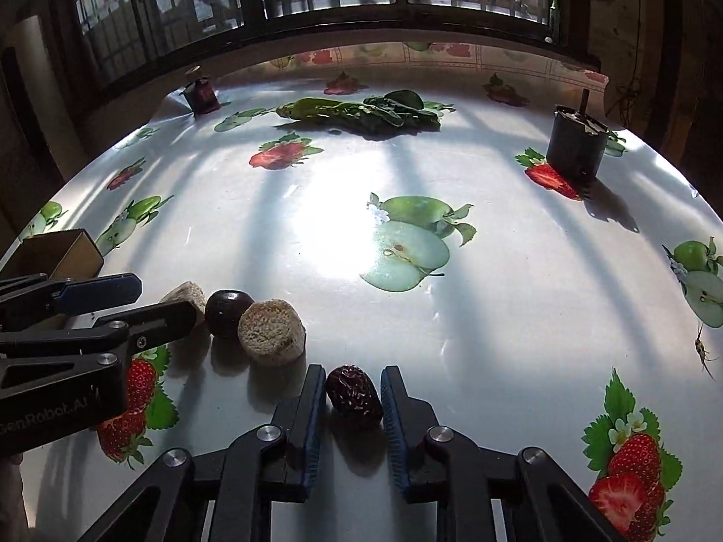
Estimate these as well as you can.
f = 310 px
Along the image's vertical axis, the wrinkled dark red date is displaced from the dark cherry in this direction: down.
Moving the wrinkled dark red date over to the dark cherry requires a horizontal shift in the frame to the left.
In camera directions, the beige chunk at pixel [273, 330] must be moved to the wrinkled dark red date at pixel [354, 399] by 3.4 cm to the right, 2.4 cm down and 1.7 cm back.
